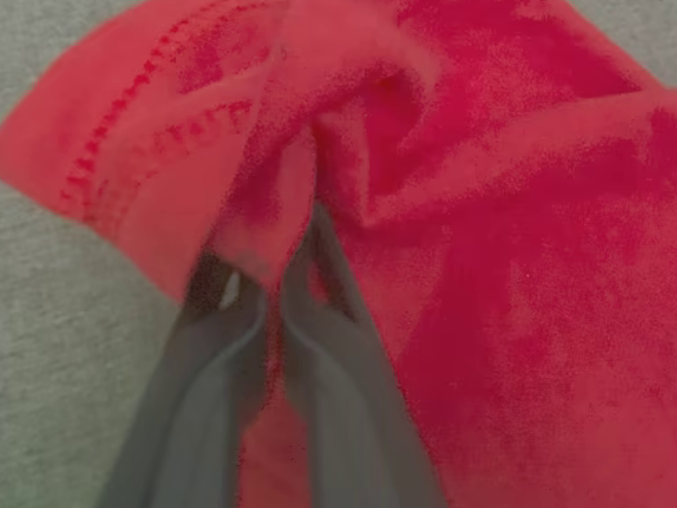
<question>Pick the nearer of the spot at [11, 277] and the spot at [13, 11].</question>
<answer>spot at [11, 277]</answer>
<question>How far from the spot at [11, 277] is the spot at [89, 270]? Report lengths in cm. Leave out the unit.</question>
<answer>1.6</answer>
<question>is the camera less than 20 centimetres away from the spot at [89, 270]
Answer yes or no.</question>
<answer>Yes</answer>
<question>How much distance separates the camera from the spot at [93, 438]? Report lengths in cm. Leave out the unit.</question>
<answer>13.2</answer>
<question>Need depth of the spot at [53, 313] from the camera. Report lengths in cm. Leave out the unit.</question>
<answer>13.7</answer>
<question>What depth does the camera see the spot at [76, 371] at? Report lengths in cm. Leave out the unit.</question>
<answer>13.5</answer>
